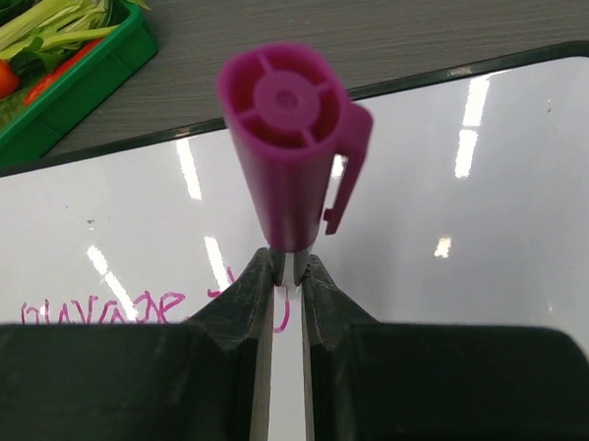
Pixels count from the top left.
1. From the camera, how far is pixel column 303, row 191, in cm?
~6.4 centimeters
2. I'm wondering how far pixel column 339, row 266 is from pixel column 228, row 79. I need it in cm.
~13.9 centimeters
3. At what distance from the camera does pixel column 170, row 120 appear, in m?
~0.454 meters
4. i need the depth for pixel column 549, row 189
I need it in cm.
~15.3 centimeters
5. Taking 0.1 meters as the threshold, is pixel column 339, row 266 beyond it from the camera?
Yes
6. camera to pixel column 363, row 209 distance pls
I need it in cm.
~17.5 centimeters
